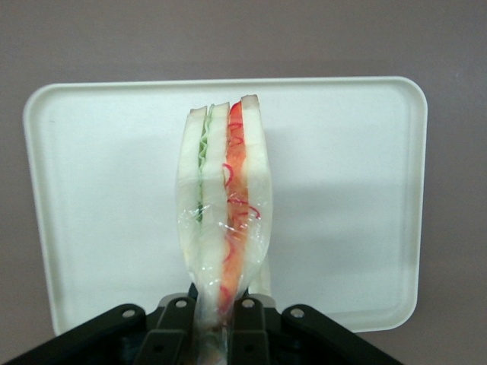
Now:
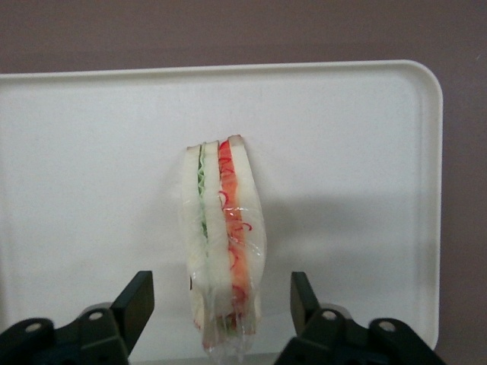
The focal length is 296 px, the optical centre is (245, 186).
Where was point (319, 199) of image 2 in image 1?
[324, 191]
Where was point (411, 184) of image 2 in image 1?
[399, 179]
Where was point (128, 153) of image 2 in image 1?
[166, 151]
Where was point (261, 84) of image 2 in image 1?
[278, 94]
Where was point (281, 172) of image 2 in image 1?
[294, 168]
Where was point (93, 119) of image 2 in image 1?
[136, 121]
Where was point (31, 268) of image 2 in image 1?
[83, 247]
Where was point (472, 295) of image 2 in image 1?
[444, 269]
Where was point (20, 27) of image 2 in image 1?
[75, 43]
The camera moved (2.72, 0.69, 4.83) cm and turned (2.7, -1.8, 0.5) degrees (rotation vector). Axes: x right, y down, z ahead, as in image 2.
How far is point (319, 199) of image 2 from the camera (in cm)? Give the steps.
Same point in image 1: (324, 191)
Lens distortion: small
With the camera's turn undone = (324, 191) rotated by (-2.7, 1.8, -0.5) degrees = (334, 204)
Shift in x = 334 - 319 = 15 px
Pixels from centre = 334 - 245 = 89 px
Depth = (focal length * move right - pixels from centre * move ahead) / shift = (296 * 2.72 - 89 * 4.83) / 15 = (805.12 - 429.87) / 15 = 375.25 / 15 = 25.0 cm
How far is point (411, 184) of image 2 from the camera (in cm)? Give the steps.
Same point in image 1: (399, 179)
Lens distortion: small
With the camera's turn undone = (399, 179) rotated by (-2.7, 1.8, -0.5) degrees = (411, 192)
Shift in y = 192 - 184 = 8 px, too small to triangulate
Estimated depth: about 25.1 cm
